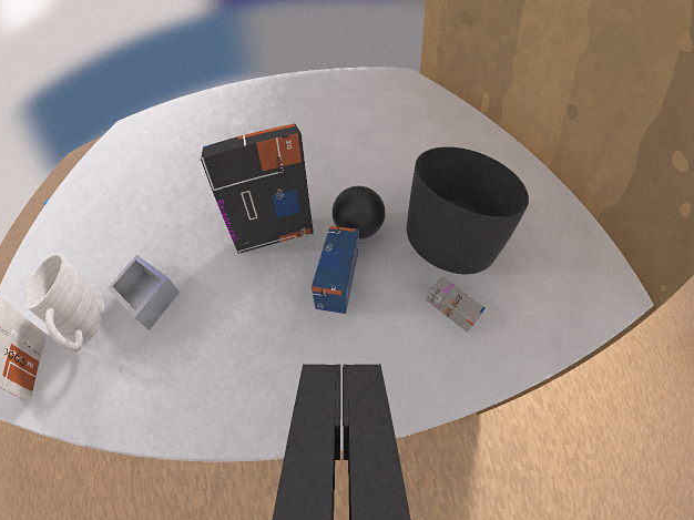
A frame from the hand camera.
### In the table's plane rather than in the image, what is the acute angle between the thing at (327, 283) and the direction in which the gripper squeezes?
79 deg

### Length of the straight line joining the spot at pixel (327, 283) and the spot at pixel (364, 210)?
8.5 cm

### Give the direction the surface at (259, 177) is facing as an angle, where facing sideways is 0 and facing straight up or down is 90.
0 deg

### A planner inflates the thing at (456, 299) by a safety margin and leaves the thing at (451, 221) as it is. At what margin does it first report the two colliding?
2.2 cm

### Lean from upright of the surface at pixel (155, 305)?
0 deg

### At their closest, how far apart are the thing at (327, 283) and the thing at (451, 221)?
5.9 cm

